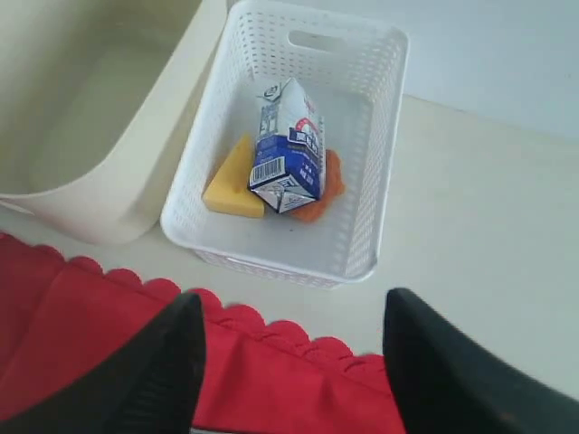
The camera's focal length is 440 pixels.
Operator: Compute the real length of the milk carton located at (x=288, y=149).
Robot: 113 mm
